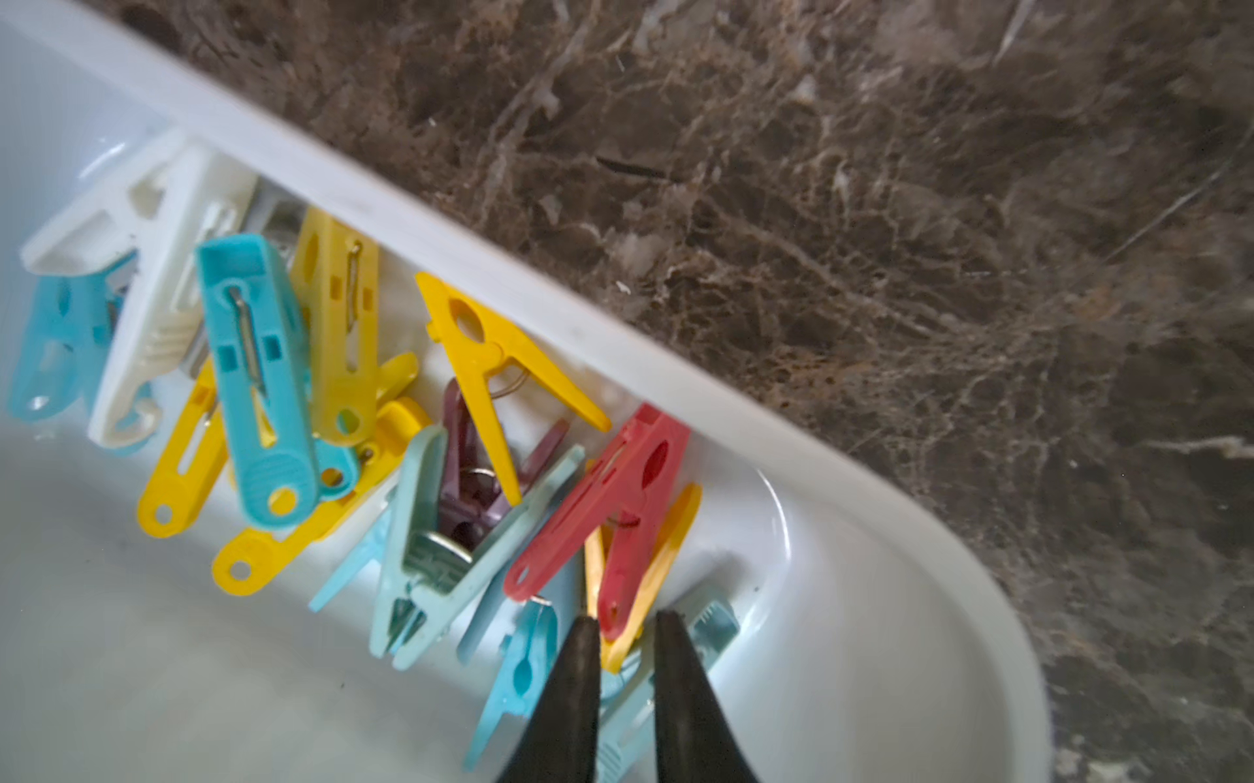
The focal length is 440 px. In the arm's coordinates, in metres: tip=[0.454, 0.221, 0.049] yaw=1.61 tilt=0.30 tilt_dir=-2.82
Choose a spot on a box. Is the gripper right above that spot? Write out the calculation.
Box: pixel (476, 264)
Where the gripper would land: (633, 593)
Offset right in the image ≈ -0.015 m
Offset up in the image ≈ 0.071 m
Image right, in the arm's axes = (cos(yaw), sin(yaw)) = (cos(1.61), sin(1.61)) = (-0.039, 0.999)
Image up, in the arm's axes = (-sin(yaw), cos(yaw)) = (-0.999, -0.039)
Move = offset right × image right + offset up × image up = -0.015 × (-0.039, 0.999) + 0.071 × (-0.999, -0.039) = (-0.070, -0.018) m
New position = tip + move = (0.454, 0.221) + (-0.070, -0.018) = (0.384, 0.203) m
Distance to move = √((-0.070)² + (-0.018)²) = 0.072 m
Lined up (within 0.02 m)? 0.072 ≥ 0.02, so no
